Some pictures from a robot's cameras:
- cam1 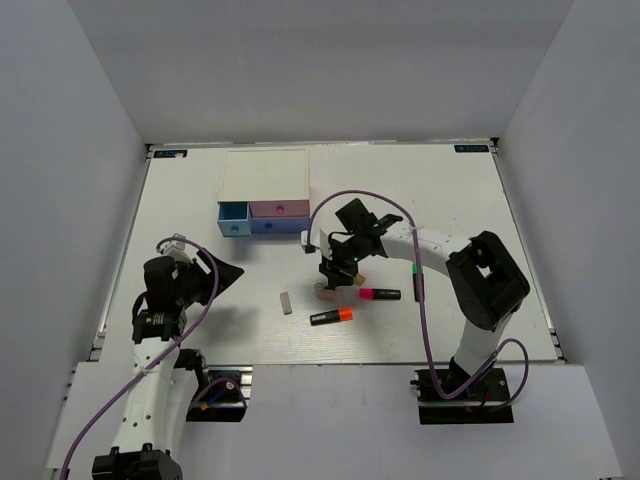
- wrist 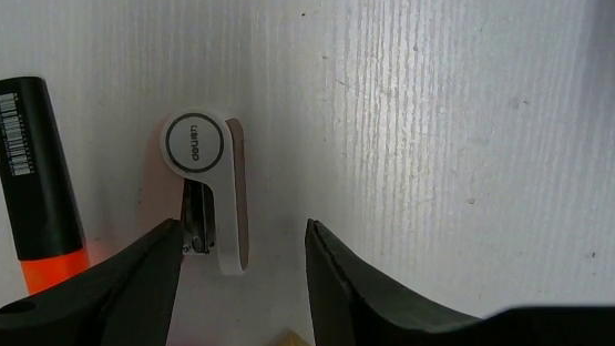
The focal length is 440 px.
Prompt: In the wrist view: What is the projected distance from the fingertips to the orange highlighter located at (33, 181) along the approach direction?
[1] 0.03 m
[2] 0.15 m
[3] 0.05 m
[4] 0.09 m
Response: 1

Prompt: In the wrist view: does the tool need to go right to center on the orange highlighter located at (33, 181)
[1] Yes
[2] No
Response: 2

